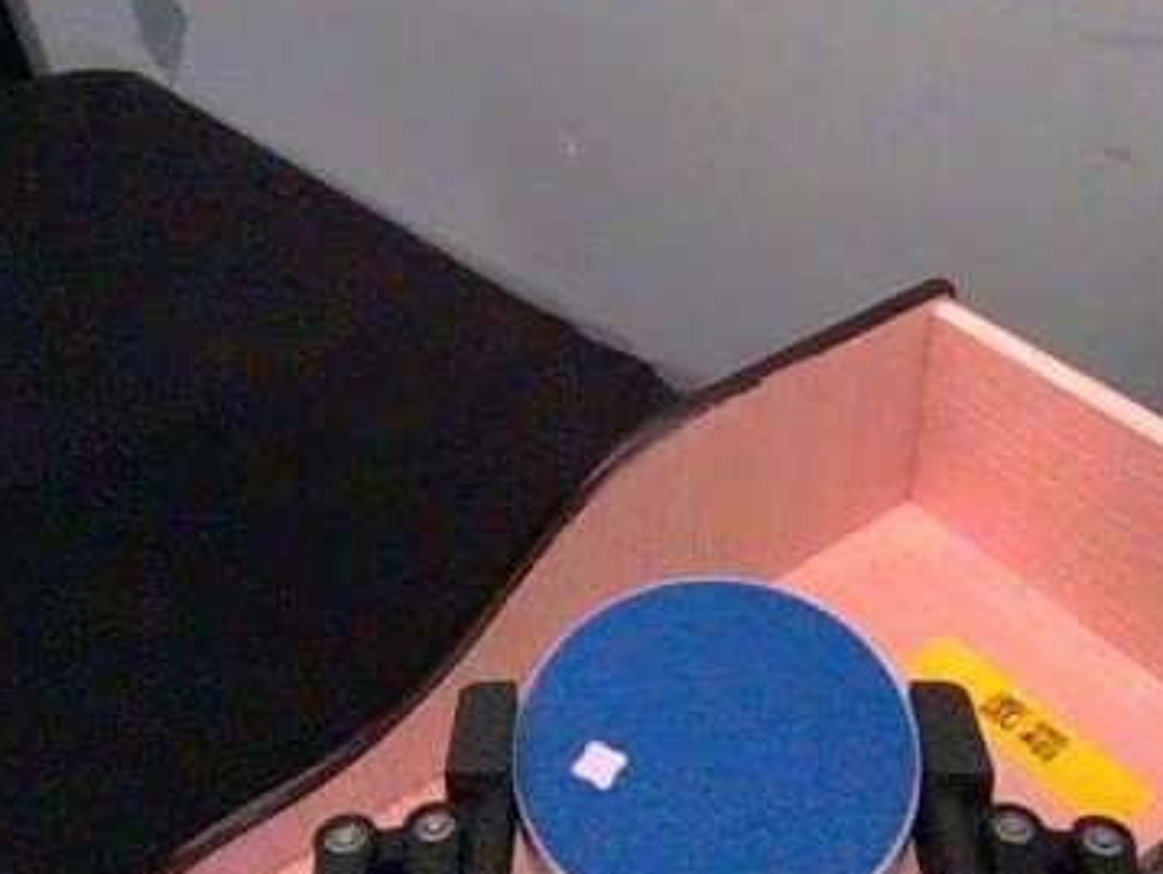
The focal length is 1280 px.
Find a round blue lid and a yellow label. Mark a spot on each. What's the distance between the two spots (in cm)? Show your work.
Round blue lid: at (716, 739), depth ≈ 14.6 cm
Yellow label: at (1021, 729), depth ≈ 24.1 cm
Difference in the image plane ≈ 6.9 cm
Depth difference = 24.1 - 14.6 = 9.5 cm
Total distance = sqrt(difference in the image plane^2 + depth difference^2) = sqrt(6.9^2 + 9.5^2) = 11.7 cm
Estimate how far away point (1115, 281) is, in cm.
32.0
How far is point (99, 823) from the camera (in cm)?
32.6
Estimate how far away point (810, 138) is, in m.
0.38
